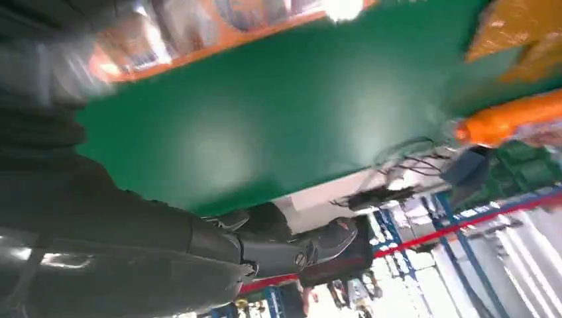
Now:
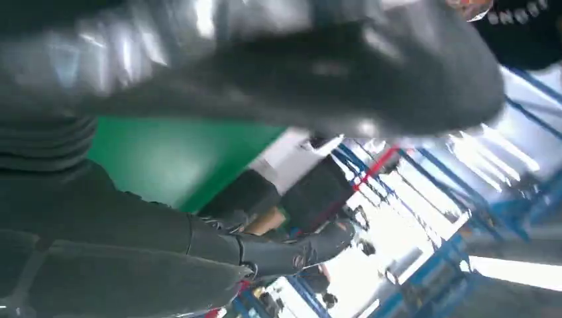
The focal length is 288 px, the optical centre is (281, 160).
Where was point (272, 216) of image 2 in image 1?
hidden
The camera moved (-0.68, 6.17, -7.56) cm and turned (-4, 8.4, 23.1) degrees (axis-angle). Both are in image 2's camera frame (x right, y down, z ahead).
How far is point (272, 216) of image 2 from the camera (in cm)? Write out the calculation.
Match in image 1: hidden, so can't triangulate
Depth ≈ 108.5 cm
